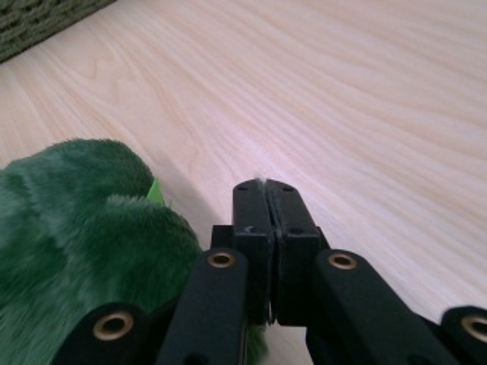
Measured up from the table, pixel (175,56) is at 0.000 m.
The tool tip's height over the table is 0.055 m.
